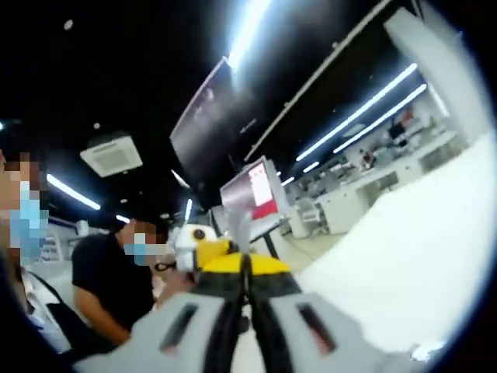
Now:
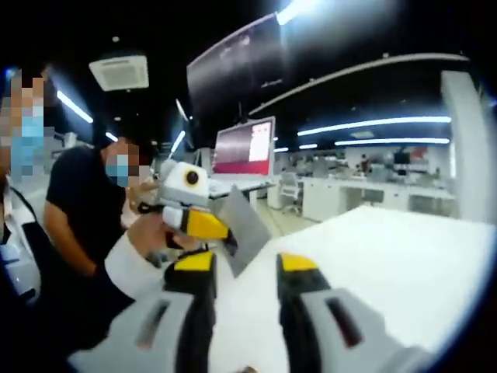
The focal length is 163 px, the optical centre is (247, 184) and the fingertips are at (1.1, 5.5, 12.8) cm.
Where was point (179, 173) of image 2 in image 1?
[187, 233]
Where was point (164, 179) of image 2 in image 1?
[174, 241]
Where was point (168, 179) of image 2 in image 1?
[177, 240]
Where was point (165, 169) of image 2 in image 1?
[174, 234]
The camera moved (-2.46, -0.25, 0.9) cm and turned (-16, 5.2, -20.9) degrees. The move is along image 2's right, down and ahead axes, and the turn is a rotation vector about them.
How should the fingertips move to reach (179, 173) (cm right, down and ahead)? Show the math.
In image 1: (187, 233)
Lens distortion: too large to triangulate
Depth by eye ≈ 23.3 cm
Right of the camera ≈ -10.3 cm
Down from the camera ≈ -1.6 cm
From the fingertips = (right, down, depth) - fingertips = (-10.3, -1.6, 23.3) - (1.1, 5.5, 12.8) = (-11.4, -7.1, 10.5) cm
Between the fingers? no
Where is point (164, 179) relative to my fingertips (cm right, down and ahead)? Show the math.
In image 1: (174, 241)
Lens distortion: too large to triangulate
Depth by eye ≈ 23.8 cm
Right of the camera ≈ -13.3 cm
Down from the camera ≈ -0.8 cm
From the fingertips = (right, down, depth) - fingertips = (-13.3, -0.8, 23.8) - (1.1, 5.5, 12.8) = (-14.4, -6.3, 11.0) cm
Between the fingers? no
